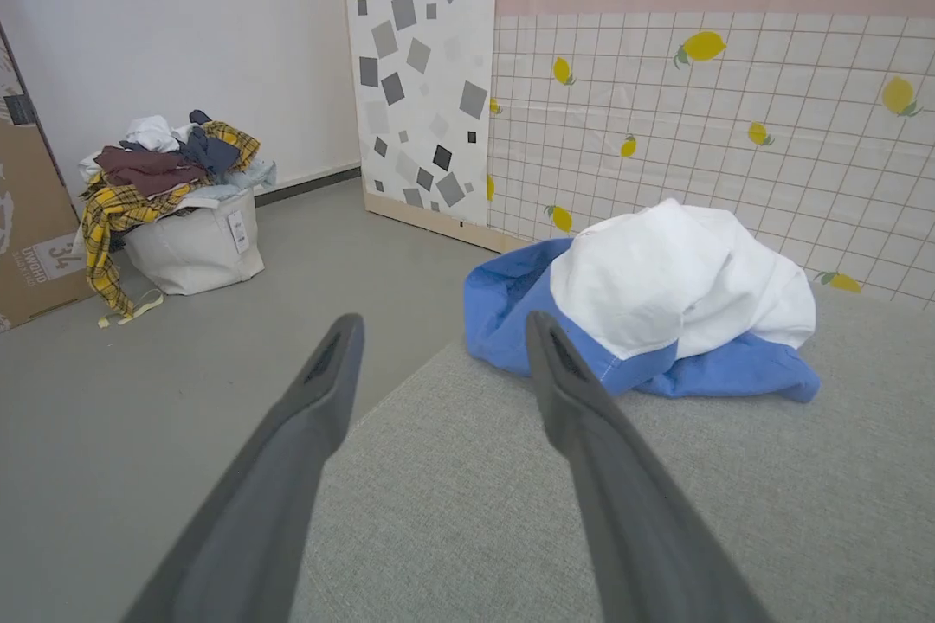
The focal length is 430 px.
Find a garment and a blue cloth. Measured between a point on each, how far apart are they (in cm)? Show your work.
Garment: pixel (680, 304), depth: about 25.4 cm
Blue cloth: pixel (753, 366), depth: about 28.7 cm
Gap in the image plane: about 8.5 cm
Depth gap = 28.7 - 25.4 = 3.3 cm
Distance = sqrt(gap in the image plane^2 + depth gap^2) = sqrt(8.5^2 + 3.3^2) = 9.1 cm
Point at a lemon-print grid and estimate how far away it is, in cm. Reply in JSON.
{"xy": [857, 195], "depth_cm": 74.1}
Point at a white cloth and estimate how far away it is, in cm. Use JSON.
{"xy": [149, 131], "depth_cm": 104.2}
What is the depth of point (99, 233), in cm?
99.0
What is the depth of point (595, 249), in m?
0.288
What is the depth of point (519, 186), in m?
1.193
